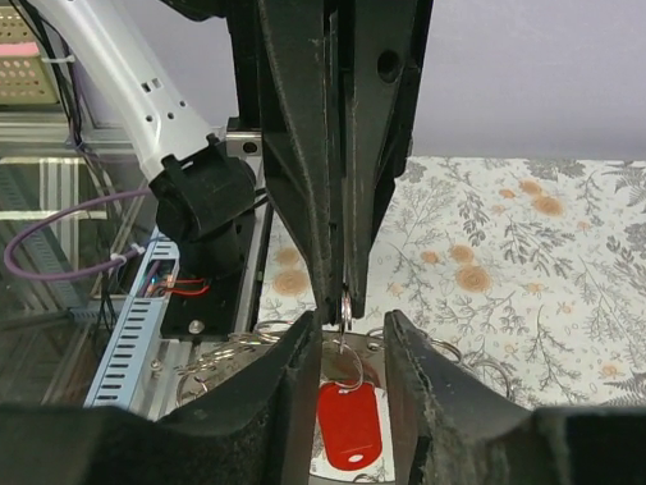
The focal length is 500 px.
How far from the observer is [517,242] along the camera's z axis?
0.590 meters

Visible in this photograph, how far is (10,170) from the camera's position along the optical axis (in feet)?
2.622

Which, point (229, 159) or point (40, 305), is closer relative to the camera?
point (229, 159)

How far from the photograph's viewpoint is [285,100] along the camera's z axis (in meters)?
0.155

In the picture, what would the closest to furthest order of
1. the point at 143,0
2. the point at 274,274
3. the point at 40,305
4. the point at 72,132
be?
1. the point at 274,274
2. the point at 143,0
3. the point at 72,132
4. the point at 40,305

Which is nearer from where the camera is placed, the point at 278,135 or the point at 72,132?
the point at 278,135

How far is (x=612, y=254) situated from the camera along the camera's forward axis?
22.52 inches

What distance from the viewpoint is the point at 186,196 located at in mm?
439

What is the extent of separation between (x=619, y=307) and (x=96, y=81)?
555mm

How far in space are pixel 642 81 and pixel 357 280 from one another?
2.469 ft

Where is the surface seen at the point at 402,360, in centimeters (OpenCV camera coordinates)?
(1.7, 2.5, 10.6)

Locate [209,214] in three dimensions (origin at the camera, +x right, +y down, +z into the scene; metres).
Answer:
(-0.101, -0.025, 0.455)

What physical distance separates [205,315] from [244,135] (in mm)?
329

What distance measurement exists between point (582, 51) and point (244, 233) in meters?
0.527

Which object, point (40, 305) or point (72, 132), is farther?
point (40, 305)

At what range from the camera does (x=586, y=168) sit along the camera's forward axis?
703 mm

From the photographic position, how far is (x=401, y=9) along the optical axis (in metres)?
0.153

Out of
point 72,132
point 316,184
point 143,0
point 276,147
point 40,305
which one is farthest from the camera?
point 40,305

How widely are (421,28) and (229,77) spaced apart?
600 millimetres

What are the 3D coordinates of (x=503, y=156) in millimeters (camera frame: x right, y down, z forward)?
(293, -139, 800)

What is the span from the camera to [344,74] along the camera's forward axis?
158 millimetres

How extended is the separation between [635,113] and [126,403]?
2.588 ft

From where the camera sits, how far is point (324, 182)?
156 mm
